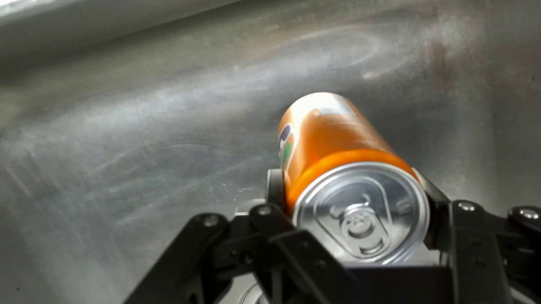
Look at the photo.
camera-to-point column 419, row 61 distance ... 229 mm
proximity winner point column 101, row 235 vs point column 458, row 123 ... point column 458, row 123
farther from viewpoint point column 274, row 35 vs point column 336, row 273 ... point column 274, row 35
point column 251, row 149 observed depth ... 263 mm
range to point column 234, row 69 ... 240 mm
